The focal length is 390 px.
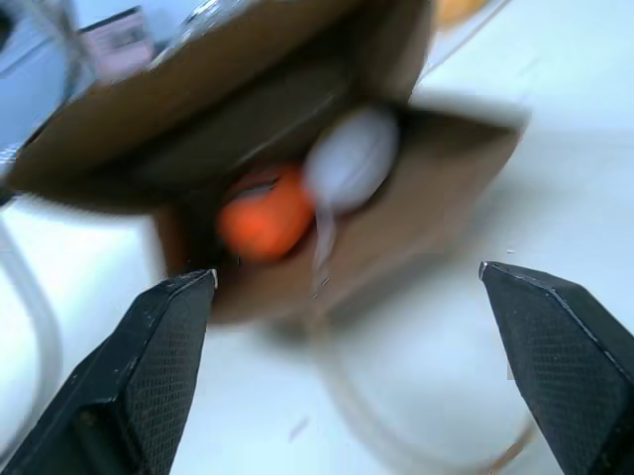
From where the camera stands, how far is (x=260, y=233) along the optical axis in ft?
0.726

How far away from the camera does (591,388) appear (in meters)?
0.064

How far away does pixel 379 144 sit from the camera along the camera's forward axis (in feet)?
0.735

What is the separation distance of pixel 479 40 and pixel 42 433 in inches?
17.18

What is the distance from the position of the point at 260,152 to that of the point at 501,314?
0.638 ft

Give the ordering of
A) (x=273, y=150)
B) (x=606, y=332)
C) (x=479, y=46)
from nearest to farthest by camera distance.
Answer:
(x=606, y=332) < (x=273, y=150) < (x=479, y=46)

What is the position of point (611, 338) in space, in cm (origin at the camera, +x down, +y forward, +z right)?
(1.7, 6.3, 4.9)

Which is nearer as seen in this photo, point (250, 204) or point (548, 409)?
point (548, 409)

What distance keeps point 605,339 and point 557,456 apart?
28 millimetres

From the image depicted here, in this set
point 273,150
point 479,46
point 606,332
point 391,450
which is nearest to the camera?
point 606,332

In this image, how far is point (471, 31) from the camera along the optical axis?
38.8cm

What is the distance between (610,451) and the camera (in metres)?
0.061

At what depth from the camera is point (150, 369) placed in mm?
65

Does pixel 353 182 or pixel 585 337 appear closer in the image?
pixel 585 337

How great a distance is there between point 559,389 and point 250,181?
19.9 cm

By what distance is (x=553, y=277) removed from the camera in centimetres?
8.2

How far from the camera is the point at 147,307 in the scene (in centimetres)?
7.3

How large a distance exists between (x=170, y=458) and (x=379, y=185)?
185 mm

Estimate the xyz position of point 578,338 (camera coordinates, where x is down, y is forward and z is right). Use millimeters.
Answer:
(18, 67, 46)

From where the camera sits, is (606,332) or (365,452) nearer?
(606,332)

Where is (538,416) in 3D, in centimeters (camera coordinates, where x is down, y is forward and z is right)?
(3.7, 8.0, 4.7)

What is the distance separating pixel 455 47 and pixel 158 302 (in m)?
0.402

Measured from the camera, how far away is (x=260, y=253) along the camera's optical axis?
0.224m
